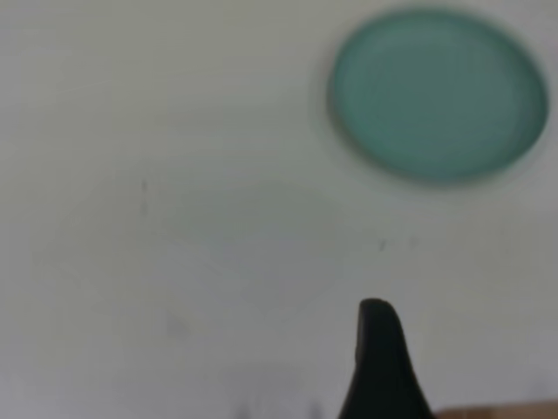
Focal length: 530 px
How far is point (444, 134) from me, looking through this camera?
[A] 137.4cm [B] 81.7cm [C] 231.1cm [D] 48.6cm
[D]
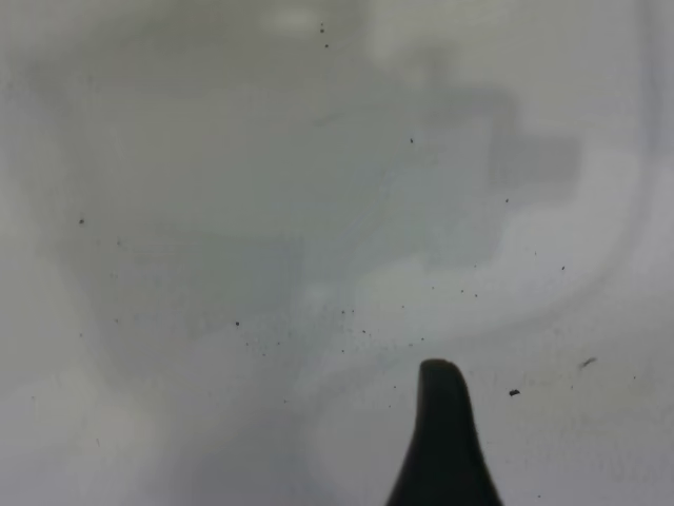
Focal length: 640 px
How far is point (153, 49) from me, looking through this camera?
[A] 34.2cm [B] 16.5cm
[B]
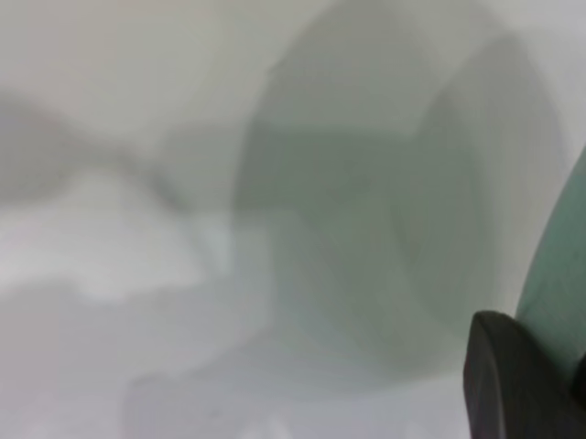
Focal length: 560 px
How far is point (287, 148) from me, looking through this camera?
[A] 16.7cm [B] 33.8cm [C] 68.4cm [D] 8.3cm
[A]
